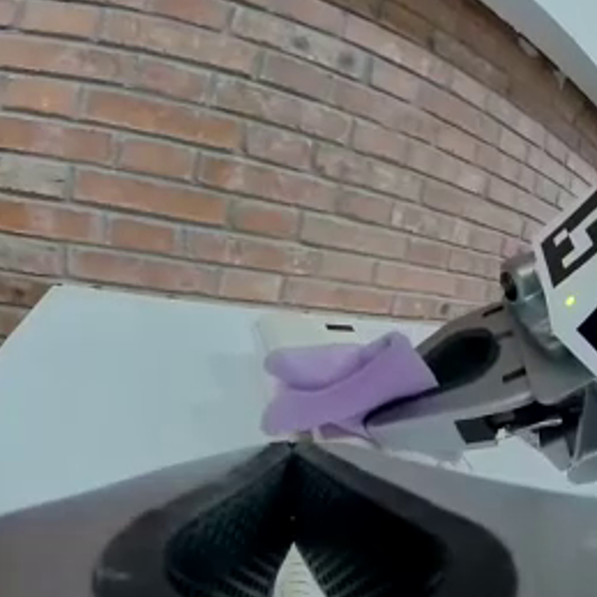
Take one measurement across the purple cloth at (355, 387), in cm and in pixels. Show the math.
Real size ~ 10.3 cm
Edge pixels: (273, 400), (435, 376)
Apparent size = sqrt((435 - 273)**2 + (400 - 376)**2) = 164 px
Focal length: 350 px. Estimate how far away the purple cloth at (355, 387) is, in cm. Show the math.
Distance = focal length * real size / apparent size = 350 * 10.3 / 164 = 22.0 cm
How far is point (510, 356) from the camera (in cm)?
16.5
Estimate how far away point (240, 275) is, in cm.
58.4
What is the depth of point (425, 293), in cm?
73.5
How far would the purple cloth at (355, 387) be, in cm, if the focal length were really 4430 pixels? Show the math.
Distance = focal length * real size / apparent size = 4430 * 10.3 / 164 = 278.2 cm
